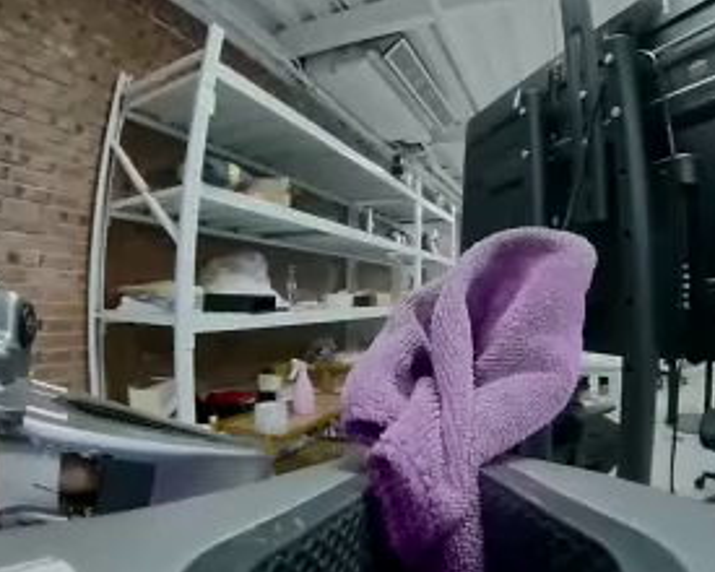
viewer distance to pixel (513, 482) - 3 inches.
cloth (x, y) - (456, 438)
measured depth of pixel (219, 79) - 49 inches.
